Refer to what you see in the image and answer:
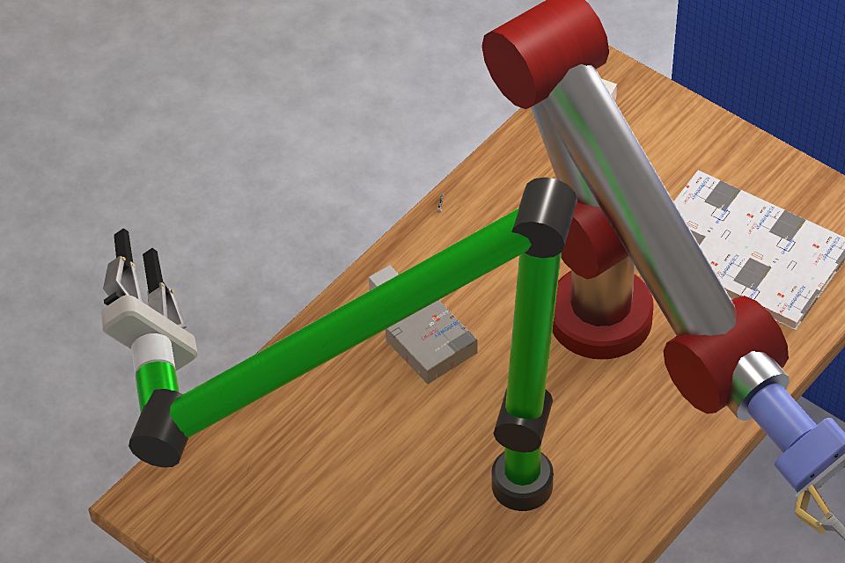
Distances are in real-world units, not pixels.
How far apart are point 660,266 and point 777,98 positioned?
79.1cm

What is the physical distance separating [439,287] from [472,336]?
498mm

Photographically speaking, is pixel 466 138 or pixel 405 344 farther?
pixel 466 138

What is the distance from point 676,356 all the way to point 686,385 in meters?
0.040

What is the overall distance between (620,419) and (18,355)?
1.445 meters

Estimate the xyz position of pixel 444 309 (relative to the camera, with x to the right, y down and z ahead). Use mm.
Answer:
(27, 34, 2669)

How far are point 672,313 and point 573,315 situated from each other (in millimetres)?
196

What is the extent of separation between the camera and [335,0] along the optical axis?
4224 mm

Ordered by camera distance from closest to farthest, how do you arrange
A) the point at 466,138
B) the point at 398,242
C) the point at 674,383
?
the point at 674,383 < the point at 398,242 < the point at 466,138

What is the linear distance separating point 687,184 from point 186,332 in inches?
31.11

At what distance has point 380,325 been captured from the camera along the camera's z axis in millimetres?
2161

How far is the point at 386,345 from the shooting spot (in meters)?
2.673

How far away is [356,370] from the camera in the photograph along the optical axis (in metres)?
2.651

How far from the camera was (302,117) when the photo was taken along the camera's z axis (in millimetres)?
4035

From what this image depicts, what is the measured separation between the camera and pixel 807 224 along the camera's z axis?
9.031ft

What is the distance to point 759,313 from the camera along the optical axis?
2488 millimetres

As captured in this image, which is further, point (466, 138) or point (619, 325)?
point (466, 138)

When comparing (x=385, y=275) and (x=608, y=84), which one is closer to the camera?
(x=385, y=275)

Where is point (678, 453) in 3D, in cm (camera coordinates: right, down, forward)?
(29.9, 20.1, 256.3)

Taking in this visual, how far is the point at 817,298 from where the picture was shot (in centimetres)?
269.9

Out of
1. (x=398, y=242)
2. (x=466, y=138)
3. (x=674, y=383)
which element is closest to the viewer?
(x=674, y=383)

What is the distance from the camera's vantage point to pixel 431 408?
2.613 meters

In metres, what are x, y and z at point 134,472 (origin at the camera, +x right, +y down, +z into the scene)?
(-0.338, 0.224, 2.567)
